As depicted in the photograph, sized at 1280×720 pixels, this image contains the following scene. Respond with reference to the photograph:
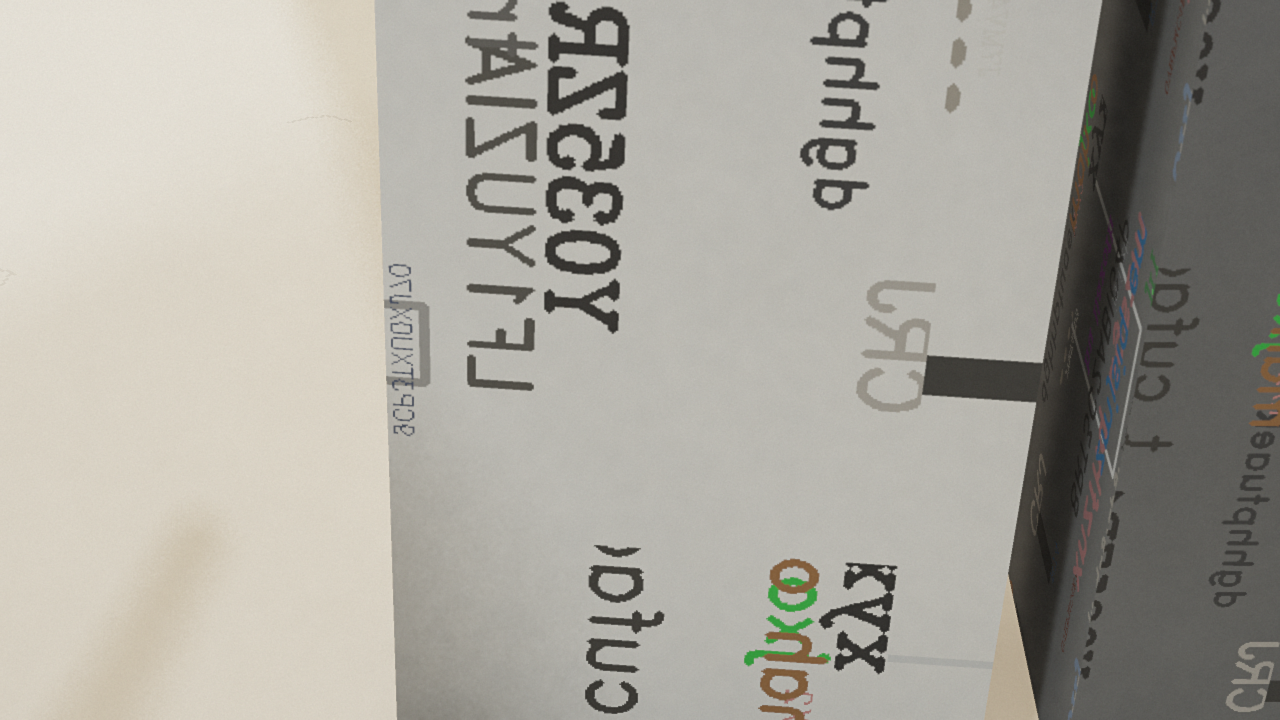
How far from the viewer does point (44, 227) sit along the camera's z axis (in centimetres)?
53.5

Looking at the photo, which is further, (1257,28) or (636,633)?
(636,633)

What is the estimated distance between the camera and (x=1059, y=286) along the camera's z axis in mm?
417

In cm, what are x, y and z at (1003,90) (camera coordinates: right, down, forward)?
(4.8, -3.6, 34.3)

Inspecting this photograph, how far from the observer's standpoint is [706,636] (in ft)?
1.334

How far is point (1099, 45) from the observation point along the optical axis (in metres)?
0.390

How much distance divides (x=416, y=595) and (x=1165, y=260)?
13.0cm

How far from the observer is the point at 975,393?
37.4cm

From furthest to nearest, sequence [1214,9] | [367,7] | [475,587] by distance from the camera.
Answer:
[367,7] > [475,587] > [1214,9]

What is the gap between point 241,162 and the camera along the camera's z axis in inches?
21.93

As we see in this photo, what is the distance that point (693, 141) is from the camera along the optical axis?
0.351 meters

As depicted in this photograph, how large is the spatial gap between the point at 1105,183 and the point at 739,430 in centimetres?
6.6

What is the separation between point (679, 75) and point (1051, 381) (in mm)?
108

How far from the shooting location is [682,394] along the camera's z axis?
0.377 metres

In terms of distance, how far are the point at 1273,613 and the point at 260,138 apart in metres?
0.264

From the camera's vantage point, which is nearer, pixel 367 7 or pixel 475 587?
pixel 475 587

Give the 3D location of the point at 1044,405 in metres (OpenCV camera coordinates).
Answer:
(0.067, 0.008, 0.428)

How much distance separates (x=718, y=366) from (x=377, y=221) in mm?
182

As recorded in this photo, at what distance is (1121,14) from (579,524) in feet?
0.365

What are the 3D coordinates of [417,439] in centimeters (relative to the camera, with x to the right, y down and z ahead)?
(-3.3, 1.2, 38.6)

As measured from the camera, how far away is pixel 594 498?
1.282 ft

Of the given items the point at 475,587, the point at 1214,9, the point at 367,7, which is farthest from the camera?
the point at 367,7

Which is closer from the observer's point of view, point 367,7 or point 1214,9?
point 1214,9
